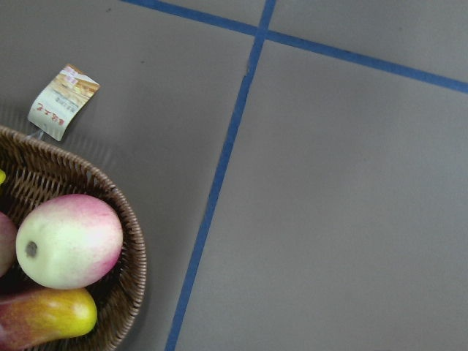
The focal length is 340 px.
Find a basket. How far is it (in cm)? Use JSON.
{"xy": [42, 172], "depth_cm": 33.9}
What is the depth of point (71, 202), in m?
0.291
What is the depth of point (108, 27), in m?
0.349
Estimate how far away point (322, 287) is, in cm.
34.3
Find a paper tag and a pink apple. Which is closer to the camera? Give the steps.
Paper tag: pixel (57, 104), depth ≈ 34.2 cm
Pink apple: pixel (70, 238), depth ≈ 26.8 cm
Compare the depths: 26.8 < 34.2
Answer: pink apple
